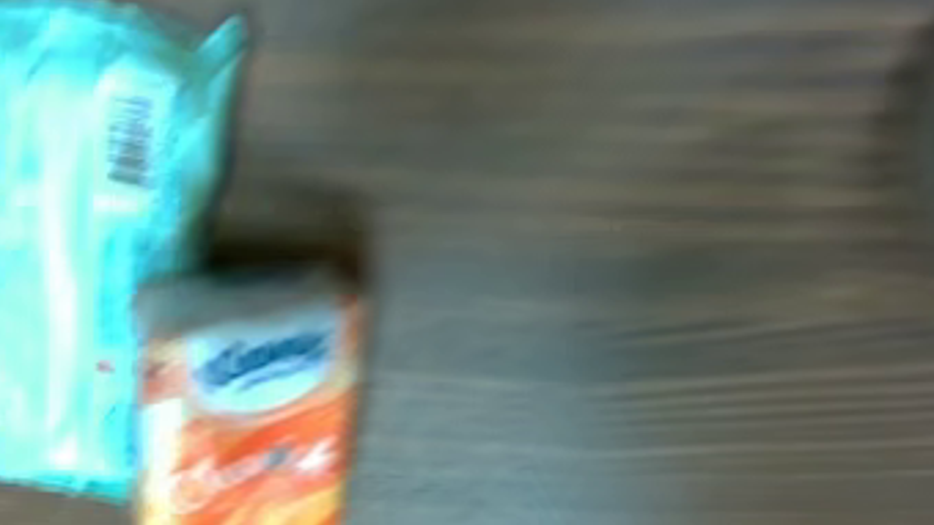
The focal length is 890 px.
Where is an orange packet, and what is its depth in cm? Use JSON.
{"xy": [256, 336], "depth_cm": 19.4}
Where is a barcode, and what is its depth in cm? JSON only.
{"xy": [133, 105], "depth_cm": 19.3}
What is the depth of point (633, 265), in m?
0.214
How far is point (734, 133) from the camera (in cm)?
19.7
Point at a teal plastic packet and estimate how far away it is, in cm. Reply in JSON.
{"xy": [61, 97], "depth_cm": 19.4}
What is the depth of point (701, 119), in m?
0.197
